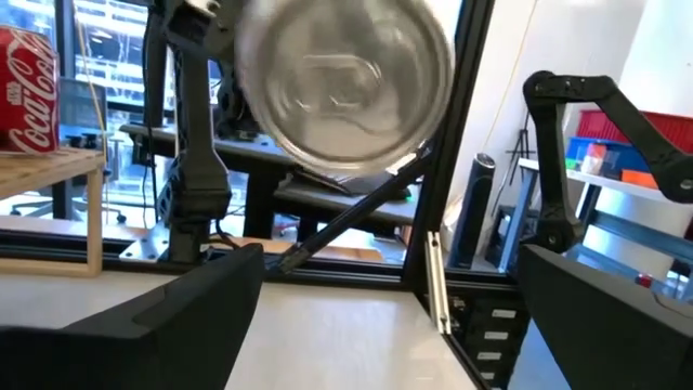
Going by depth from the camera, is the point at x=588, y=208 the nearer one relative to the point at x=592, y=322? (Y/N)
N
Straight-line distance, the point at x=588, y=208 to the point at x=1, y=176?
9.8 feet
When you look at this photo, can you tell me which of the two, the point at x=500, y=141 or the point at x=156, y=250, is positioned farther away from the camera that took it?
the point at x=500, y=141
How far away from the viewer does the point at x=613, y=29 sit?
9.4 feet
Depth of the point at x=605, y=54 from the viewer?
9.6 feet
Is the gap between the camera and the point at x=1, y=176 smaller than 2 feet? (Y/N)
Y
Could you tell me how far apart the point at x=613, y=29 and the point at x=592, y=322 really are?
12.5 feet
